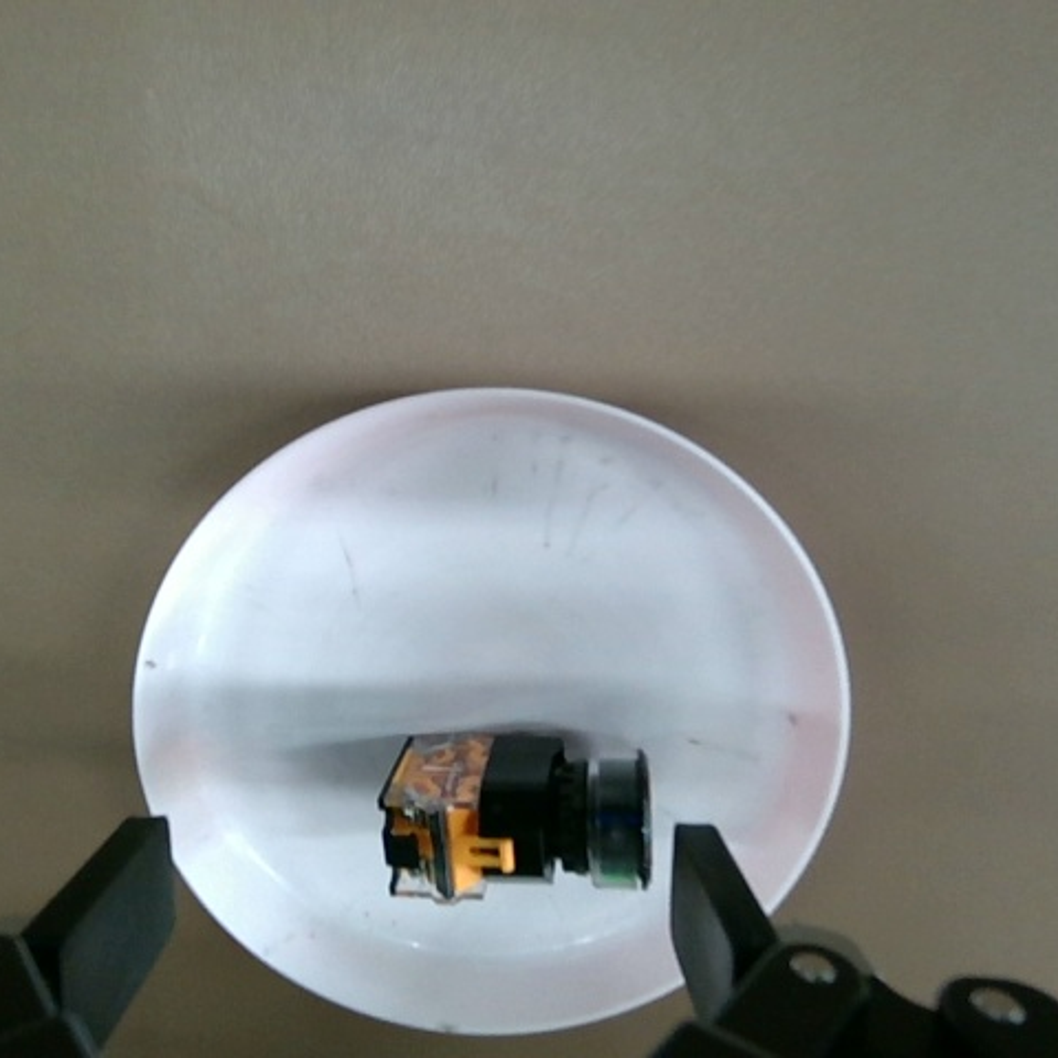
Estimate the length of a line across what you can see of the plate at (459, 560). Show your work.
Actual span ≈ 18.4 cm
Opposite edges: (135, 710), (847, 710)
Span in the image = 847 - 135 = 712 px
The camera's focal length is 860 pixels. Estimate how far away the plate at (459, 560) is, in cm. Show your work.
Depth = focal length × actual span / span in the image = 860 × 18.4 / 712 = 22.2 cm
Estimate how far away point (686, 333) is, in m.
0.213
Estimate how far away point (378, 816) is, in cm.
24.6
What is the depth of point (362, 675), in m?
0.236
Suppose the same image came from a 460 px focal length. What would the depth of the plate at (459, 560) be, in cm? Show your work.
Depth = focal length × actual span / span in the image = 460 × 18.4 / 712 = 11.9 cm
